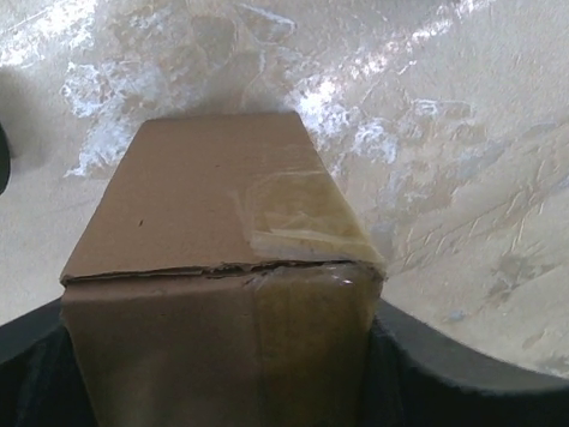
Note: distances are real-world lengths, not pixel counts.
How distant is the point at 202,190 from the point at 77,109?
8.6 centimetres

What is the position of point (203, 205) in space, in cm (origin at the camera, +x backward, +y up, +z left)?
(-10.6, 0.2, 1.9)

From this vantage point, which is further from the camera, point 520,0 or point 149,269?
point 520,0

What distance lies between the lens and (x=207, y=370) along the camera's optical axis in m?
0.090

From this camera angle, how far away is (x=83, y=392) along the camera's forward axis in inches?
3.58

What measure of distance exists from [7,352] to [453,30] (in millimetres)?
171

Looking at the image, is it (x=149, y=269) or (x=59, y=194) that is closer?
(x=149, y=269)

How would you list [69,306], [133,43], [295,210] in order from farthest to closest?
[133,43] → [295,210] → [69,306]

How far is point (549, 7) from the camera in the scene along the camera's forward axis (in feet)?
0.565

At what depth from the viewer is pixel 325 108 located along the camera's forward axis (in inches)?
7.09

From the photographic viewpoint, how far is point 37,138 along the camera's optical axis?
17.2 cm

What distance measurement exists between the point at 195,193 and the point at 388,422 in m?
0.064

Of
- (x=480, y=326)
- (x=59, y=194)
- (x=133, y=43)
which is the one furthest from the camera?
(x=480, y=326)

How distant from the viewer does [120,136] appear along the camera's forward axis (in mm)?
175

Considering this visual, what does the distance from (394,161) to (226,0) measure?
0.299 feet

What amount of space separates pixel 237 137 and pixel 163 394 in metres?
0.084

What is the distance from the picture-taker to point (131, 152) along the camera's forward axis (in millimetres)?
140

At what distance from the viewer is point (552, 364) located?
26.4cm

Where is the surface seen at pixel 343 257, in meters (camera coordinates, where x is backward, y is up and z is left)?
(-0.088, -0.008, -0.011)

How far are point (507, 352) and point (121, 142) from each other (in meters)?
0.221

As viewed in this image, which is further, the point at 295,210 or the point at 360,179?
the point at 360,179

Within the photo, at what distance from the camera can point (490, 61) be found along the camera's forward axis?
0.179 metres

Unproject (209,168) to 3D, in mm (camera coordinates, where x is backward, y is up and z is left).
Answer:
(-126, 12, 20)
